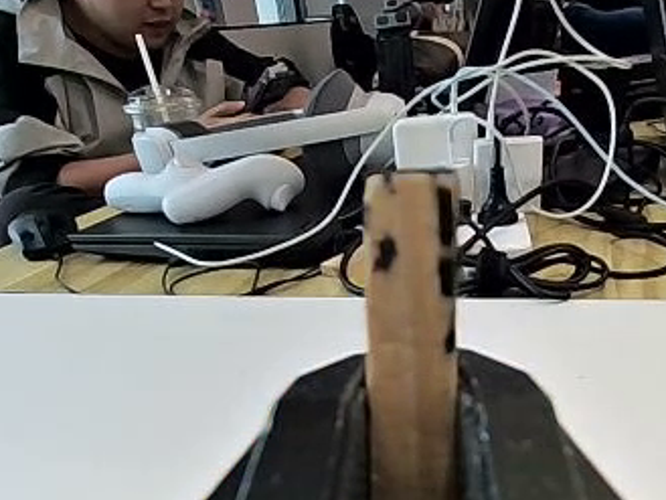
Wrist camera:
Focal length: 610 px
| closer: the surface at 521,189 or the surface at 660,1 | the surface at 521,189 |
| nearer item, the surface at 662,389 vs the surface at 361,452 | the surface at 361,452 |
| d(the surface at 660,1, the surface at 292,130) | 38.0 cm |
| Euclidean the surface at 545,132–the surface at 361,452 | 56.8 cm |
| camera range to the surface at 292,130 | 64.7 cm |
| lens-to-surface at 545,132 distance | 58.8 cm |
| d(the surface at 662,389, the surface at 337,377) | 26.3 cm |
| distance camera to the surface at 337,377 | 8.4 cm |
